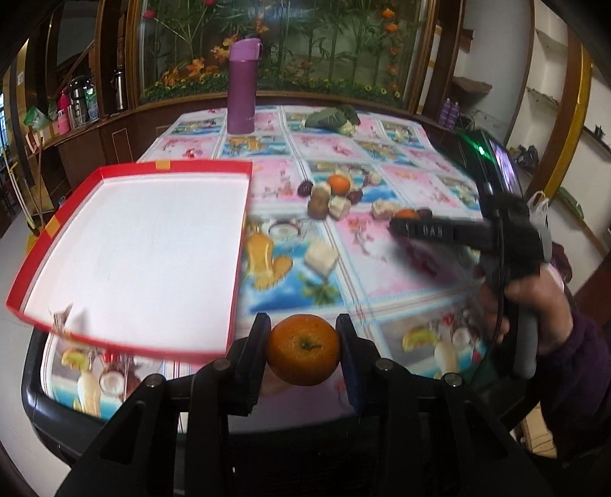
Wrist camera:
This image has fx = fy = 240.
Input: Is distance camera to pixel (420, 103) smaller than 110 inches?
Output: yes
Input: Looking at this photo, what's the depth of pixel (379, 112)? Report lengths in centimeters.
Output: 122.7 centimeters
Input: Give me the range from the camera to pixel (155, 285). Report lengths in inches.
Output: 6.7 inches
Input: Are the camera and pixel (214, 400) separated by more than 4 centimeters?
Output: yes
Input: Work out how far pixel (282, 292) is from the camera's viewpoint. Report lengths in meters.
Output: 0.193 meters
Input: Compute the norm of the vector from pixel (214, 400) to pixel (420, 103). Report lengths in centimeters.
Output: 193.0 centimeters
